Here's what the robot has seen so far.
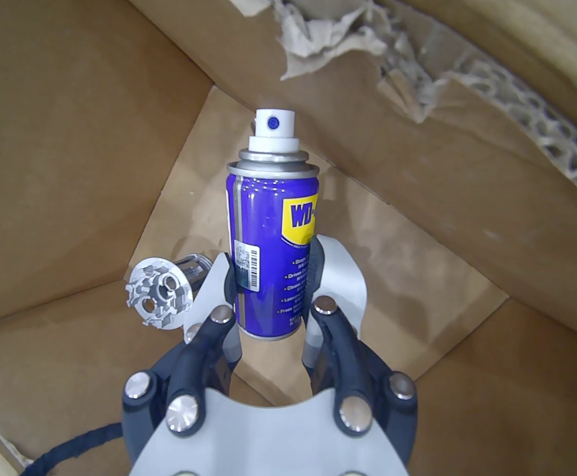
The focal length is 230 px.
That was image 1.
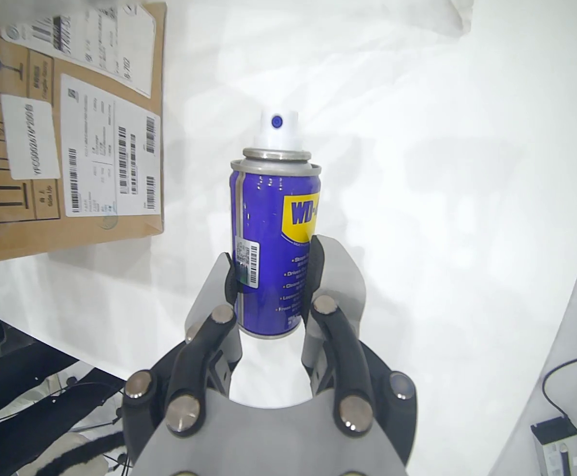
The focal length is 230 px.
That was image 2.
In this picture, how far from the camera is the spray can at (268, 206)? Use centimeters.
9.5cm
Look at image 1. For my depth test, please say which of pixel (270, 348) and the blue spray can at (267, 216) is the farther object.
pixel (270, 348)
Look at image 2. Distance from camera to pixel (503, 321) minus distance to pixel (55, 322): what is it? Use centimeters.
-16.9cm
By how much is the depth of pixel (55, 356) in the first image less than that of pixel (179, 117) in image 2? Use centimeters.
8.5cm
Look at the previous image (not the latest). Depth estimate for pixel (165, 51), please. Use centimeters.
13.6cm
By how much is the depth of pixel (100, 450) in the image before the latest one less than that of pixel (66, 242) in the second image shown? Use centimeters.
3.1cm
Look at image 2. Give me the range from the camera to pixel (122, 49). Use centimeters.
17.9cm
